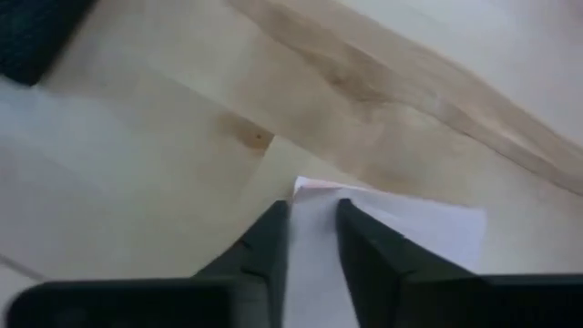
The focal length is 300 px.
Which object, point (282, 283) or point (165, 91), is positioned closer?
point (282, 283)

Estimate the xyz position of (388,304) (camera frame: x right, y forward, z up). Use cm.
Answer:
(2.1, 6.6, -3.1)

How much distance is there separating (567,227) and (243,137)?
0.14m

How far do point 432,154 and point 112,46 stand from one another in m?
0.12

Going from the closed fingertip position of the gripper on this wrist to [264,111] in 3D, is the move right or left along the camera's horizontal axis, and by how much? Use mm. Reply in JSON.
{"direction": "left", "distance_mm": 21}

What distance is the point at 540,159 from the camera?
0.386ft

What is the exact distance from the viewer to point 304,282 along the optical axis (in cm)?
10.9

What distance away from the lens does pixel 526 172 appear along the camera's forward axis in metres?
0.12

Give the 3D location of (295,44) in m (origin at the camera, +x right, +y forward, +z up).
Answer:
(0.001, 0.108, 0.043)

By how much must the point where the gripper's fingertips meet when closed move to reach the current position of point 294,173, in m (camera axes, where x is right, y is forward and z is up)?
(-0.010, 0.001, 0.015)

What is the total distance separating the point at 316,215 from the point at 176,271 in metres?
0.06

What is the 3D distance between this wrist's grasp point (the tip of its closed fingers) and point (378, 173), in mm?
27

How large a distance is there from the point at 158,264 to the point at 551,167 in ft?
0.52

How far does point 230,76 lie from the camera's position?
0.350ft

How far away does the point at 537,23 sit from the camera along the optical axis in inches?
4.55

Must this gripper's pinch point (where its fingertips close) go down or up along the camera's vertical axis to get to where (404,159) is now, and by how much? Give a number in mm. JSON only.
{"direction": "up", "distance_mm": 20}

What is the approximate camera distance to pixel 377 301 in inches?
2.80

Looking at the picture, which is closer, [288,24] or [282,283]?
[282,283]

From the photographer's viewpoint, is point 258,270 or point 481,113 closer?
point 258,270

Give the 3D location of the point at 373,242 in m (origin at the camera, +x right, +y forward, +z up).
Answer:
(0.020, 0.074, -0.020)

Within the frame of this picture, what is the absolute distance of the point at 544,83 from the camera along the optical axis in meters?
0.12

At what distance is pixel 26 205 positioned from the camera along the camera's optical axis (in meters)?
0.10

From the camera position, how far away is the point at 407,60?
112mm

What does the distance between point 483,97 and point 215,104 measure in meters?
0.10

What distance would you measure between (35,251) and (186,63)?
3.36 inches
